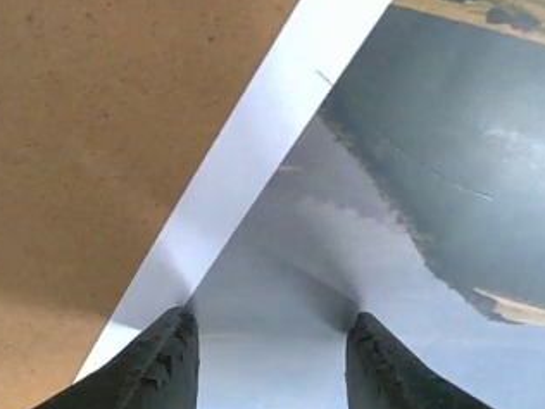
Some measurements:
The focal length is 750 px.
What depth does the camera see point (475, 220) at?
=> 13.8 cm
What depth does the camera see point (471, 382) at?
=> 16.6 cm
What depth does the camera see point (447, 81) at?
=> 12.0 cm
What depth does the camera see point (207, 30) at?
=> 11.3 cm
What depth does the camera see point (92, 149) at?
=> 12.3 cm
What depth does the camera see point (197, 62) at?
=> 11.6 cm
